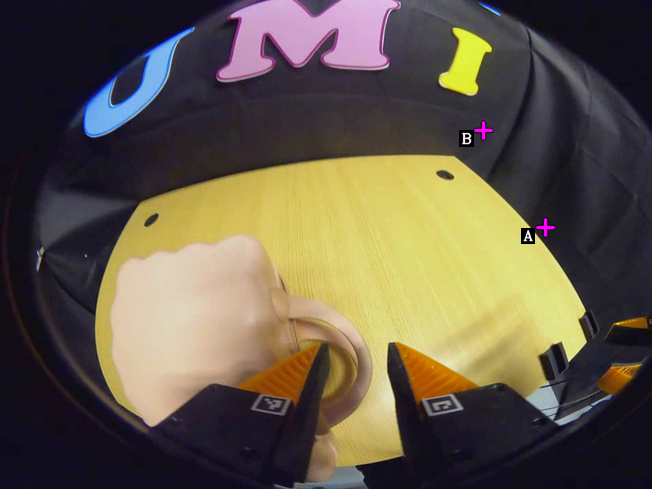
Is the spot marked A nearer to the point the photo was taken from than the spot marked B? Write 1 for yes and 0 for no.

0

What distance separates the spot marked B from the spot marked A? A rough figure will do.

48 cm

